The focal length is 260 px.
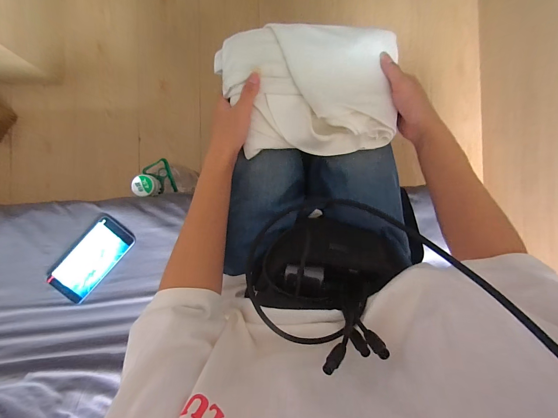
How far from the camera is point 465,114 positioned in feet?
3.059

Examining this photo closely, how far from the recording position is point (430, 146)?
1.198ft

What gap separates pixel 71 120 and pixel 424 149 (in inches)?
40.59

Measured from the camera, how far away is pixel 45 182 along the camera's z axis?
85.2 centimetres

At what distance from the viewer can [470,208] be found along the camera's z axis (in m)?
0.335

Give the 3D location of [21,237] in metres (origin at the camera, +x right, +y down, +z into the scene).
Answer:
(-0.498, 0.056, 0.507)

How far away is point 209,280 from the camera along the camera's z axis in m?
0.335

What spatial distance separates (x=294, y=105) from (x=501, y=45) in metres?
0.940

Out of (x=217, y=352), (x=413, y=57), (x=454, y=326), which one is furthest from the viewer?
(x=413, y=57)

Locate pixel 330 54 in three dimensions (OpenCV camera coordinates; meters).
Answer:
(0.073, -0.219, 0.370)

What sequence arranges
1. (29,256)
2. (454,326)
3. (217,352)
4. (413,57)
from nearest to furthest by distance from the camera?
(454,326)
(217,352)
(29,256)
(413,57)

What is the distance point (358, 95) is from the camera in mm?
370

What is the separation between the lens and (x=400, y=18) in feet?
3.087

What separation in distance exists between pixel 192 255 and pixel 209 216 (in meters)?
0.054

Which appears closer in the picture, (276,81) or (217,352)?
(217,352)

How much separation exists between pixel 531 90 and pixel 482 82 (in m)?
0.192

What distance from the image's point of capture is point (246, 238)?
1.246ft

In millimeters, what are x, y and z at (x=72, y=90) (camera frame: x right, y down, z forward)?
(-669, -383, 847)

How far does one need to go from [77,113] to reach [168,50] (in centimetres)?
36.0

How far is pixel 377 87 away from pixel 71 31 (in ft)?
3.242

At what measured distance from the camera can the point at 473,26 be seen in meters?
0.930

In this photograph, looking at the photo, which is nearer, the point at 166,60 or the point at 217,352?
the point at 217,352

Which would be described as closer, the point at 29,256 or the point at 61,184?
the point at 29,256
